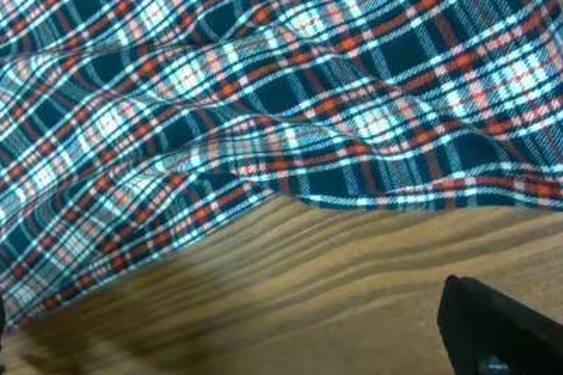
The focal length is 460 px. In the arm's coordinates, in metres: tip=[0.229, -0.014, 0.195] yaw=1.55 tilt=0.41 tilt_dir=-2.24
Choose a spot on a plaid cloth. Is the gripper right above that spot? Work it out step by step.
Plaid cloth: pixel (110, 55)
Going straight down, the gripper lands at: (338, 134)
Error right in the image ≈ -0.149 m
Error up in the image ≈ 0.045 m
Image right, in the arm's axes = (cos(yaw), sin(yaw)) = (cos(1.55), sin(1.55)) = (0.021, 1.000)
Image up, in the arm's axes = (-sin(yaw), cos(yaw)) = (-1.000, 0.021)
Move = error right * image right + error up * image up = -0.149 * (0.021, 1.000) + 0.045 * (-1.000, 0.021) = (-0.048, -0.148) m
New position = tip + move = (0.229, -0.014) + (-0.048, -0.148) = (0.181, -0.162) m
Distance to move = sqrt((-0.048)^2 + (-0.148)^2) = 0.156 m
Lined up (within 0.02 m)? 0.156 >= 0.02, so no
